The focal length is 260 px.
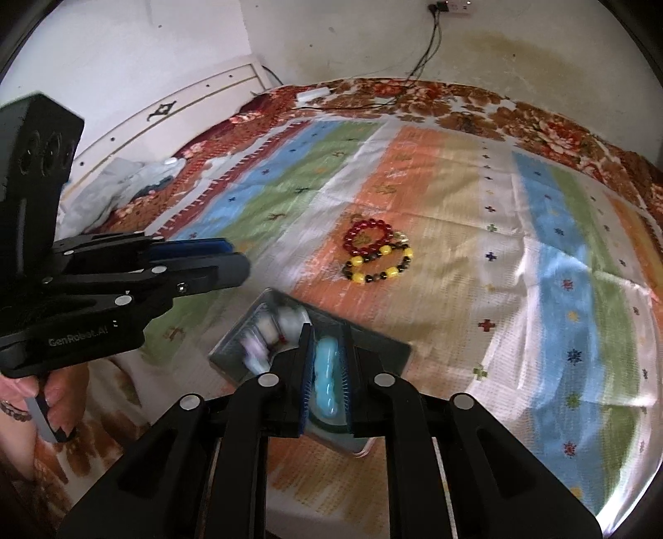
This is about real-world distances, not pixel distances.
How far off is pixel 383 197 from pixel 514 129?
0.63 metres

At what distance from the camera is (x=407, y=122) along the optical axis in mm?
634

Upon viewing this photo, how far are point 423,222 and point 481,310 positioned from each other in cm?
16.3

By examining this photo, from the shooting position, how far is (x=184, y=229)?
42.8 centimetres

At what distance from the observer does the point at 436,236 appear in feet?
1.10

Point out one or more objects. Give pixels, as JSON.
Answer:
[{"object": "light blue beaded bracelet", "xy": [325, 373]}]

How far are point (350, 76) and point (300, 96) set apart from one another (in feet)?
0.82

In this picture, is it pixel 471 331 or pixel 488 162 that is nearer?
pixel 471 331

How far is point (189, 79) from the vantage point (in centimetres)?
72.3

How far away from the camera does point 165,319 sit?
0.28 m

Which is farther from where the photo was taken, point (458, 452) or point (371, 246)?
point (371, 246)

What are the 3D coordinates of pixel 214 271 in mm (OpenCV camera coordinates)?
(-57, 0, 115)

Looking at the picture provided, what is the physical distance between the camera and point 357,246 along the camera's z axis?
0.34 m

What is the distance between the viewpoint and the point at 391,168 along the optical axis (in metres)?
0.47

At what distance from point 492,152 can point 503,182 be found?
15.8cm

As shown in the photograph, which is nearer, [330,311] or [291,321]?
[291,321]

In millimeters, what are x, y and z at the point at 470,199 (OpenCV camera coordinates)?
(238, -123, 376)

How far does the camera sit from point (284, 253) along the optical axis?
0.35 meters
